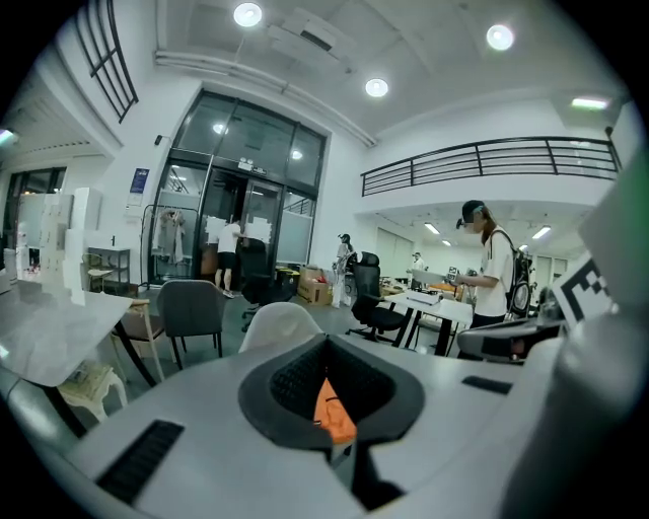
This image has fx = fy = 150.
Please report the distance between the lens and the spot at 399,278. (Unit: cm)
That's 622.8 centimetres.
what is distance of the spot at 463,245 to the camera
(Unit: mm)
Looks like 4363 millimetres.
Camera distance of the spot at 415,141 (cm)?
Close to 293.3 centimetres.
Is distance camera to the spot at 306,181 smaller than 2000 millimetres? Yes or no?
No.
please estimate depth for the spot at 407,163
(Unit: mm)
3134 millimetres or so.
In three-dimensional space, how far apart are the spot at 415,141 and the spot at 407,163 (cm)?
Around 68.3 centimetres, point to point.
